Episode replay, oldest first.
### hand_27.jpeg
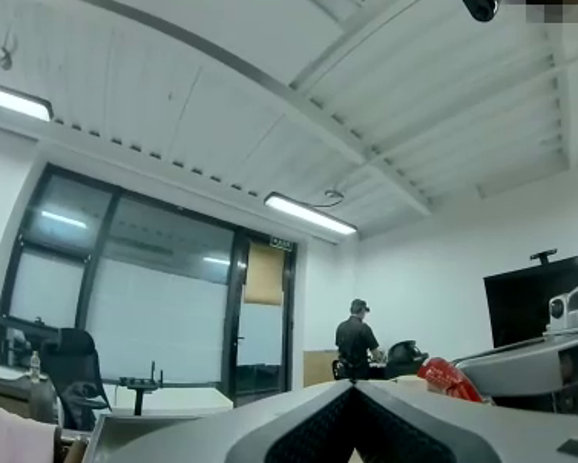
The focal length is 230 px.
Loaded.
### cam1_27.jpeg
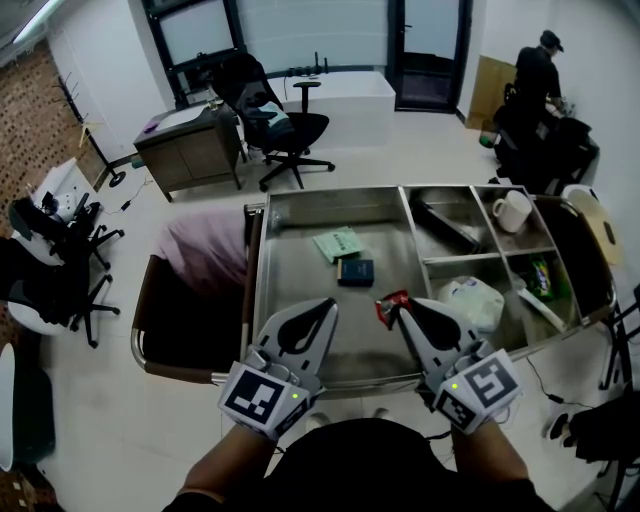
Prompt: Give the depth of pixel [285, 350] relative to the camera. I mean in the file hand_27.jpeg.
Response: 3.23 metres

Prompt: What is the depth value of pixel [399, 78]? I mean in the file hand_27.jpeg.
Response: 1.49 metres

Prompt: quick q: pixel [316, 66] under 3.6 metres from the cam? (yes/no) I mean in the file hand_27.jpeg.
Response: yes

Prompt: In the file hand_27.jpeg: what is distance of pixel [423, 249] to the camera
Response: 2.74 metres

